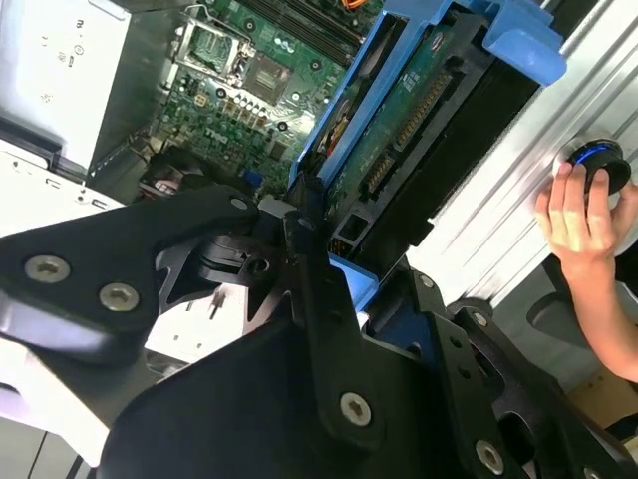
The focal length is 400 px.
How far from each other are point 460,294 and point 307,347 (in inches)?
22.59

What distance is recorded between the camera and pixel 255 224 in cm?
11.3

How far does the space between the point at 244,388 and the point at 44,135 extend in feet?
1.09

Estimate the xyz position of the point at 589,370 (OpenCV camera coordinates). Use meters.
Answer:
(1.351, 0.659, 1.939)

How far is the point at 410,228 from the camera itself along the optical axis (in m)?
0.12

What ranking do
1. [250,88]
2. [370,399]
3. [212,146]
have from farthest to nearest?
[212,146], [250,88], [370,399]

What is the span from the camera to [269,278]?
110 millimetres

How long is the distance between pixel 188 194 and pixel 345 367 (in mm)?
60

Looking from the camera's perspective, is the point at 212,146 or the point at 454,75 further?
the point at 212,146

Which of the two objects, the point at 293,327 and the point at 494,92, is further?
the point at 494,92

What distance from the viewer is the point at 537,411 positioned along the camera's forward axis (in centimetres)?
9.3

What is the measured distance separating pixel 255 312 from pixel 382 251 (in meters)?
0.05

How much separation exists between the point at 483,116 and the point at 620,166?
0.44m

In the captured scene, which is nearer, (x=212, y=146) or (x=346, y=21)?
(x=346, y=21)

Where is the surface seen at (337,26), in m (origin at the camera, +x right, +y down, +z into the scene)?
(0.020, -0.206, 0.383)

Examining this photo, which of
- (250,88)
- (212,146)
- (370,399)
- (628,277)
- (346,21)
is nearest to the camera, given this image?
(370,399)

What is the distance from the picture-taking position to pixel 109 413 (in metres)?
0.06

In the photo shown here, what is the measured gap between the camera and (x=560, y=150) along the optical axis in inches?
18.59

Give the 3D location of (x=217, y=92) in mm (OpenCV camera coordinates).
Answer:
(-107, -156, 423)

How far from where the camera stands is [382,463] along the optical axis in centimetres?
6.3

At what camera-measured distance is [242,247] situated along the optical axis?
10.7 cm

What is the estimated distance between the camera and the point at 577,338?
0.68 m
